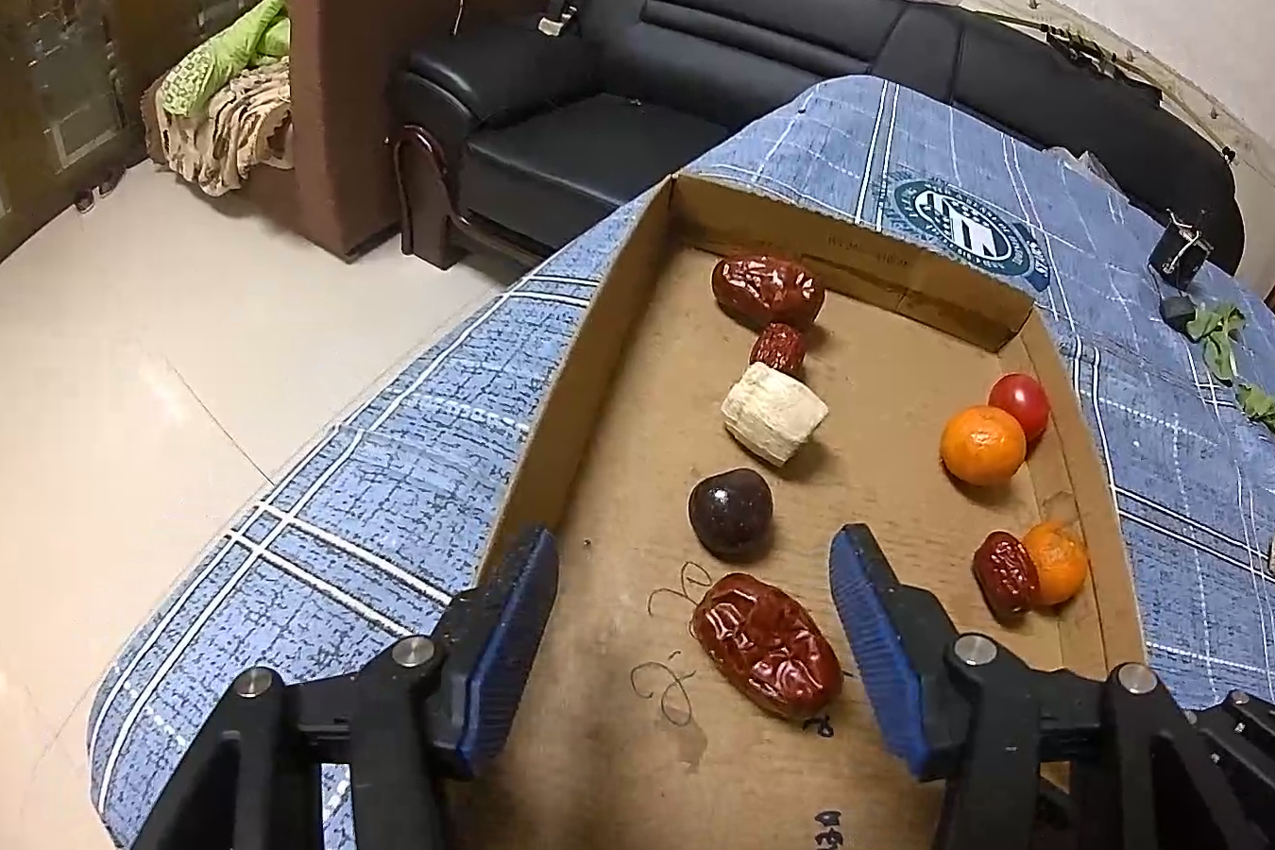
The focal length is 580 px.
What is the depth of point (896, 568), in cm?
18.4
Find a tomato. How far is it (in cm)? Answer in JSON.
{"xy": [1020, 403], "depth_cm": 23.1}
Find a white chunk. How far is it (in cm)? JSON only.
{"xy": [774, 414], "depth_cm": 18.9}
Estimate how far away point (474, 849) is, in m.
0.103
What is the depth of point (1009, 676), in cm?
6.7
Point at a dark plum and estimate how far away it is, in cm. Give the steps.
Position in the image: (731, 511)
Edge pixels: (692, 527), (773, 507)
Size in pixels = √((773 − 692)² + (527 − 507)²) = 83 px
True size ≈ 2.5 cm
Distance from the camera = focal length × true size ÷ size in pixels = 580 × 2.5 ÷ 83 = 17.5 cm
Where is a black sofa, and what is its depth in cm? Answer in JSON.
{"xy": [792, 60], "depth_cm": 121.5}
